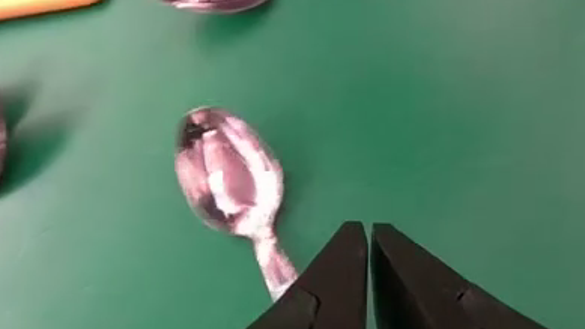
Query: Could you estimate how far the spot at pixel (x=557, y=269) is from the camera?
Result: 0.167 m
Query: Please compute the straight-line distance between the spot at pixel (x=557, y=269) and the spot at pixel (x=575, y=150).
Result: 0.047 m
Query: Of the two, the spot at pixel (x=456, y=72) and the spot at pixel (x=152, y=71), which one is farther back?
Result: The spot at pixel (x=152, y=71)
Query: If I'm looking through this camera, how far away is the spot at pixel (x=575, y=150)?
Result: 0.180 m
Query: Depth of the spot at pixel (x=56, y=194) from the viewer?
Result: 0.240 m
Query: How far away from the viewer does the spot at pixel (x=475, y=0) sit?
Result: 0.216 m
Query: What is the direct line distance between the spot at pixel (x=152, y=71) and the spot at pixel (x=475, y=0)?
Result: 0.161 m
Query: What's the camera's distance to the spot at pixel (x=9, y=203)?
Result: 0.246 m
